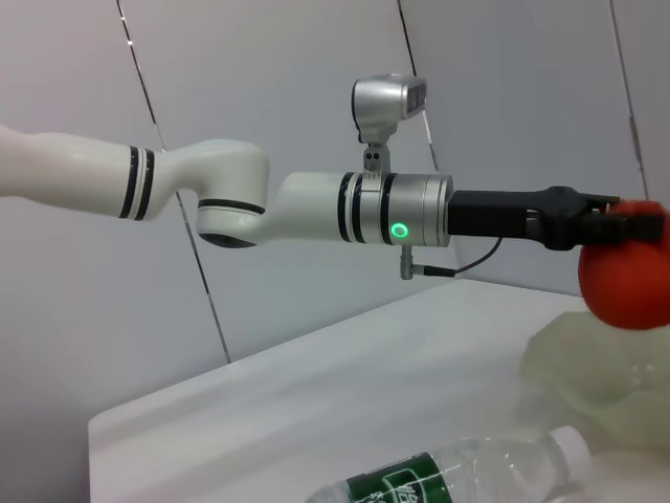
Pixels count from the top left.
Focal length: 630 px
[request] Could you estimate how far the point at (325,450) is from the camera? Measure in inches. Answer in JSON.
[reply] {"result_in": 22.8}
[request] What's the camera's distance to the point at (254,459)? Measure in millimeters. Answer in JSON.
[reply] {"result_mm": 595}
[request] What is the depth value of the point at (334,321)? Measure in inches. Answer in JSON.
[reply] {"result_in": 39.1}
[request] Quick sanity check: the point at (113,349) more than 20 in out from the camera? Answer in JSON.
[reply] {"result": true}
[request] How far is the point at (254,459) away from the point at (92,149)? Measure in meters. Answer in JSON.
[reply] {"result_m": 0.312}
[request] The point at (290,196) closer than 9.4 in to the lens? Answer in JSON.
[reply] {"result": false}
